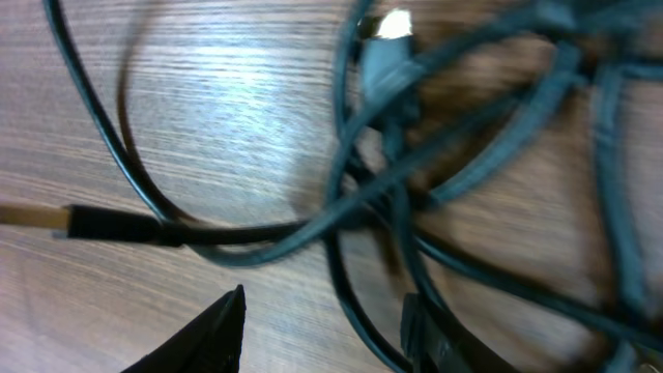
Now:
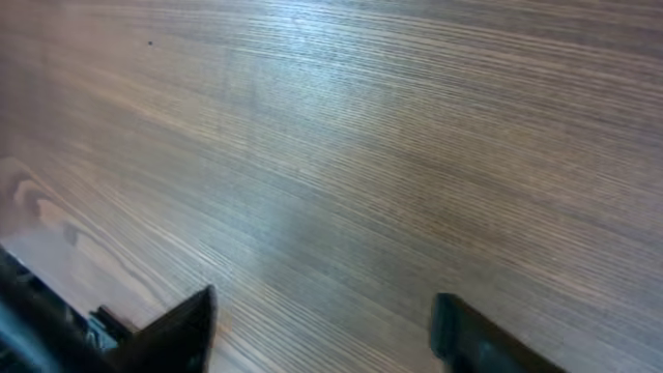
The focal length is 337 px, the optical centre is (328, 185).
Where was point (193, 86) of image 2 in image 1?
out of view
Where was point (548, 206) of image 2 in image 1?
out of view
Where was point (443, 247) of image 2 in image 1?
out of view
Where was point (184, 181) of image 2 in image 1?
out of view
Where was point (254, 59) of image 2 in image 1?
[15, 258]
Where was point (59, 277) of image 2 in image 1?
out of view
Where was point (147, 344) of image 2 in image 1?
on the gripper
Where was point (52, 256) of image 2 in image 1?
out of view
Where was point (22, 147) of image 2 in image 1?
out of view
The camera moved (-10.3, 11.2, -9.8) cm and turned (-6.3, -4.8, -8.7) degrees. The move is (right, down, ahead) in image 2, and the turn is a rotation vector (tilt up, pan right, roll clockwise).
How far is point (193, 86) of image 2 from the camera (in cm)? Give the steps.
Match in image 1: out of view, so can't triangulate
Depth ≈ 35.9 cm
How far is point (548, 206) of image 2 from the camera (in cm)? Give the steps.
Match in image 1: out of view, so can't triangulate
Depth ≈ 22.5 cm
